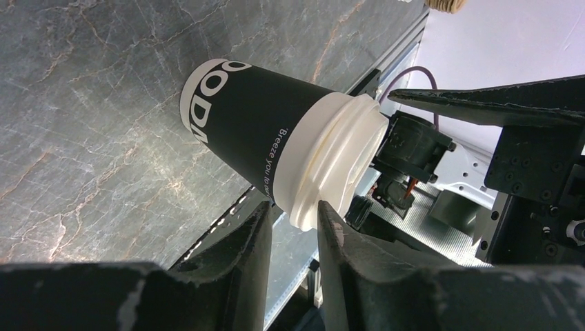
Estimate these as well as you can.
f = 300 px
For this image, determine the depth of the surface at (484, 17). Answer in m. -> Its depth is about 0.530 m.
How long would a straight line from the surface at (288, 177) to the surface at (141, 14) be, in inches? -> 4.5 in
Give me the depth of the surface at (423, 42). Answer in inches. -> It's about 24.9 in away.
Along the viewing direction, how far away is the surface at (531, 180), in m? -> The depth is 0.162 m.
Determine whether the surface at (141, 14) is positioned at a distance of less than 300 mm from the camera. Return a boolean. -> true
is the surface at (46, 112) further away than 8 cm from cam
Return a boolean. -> true
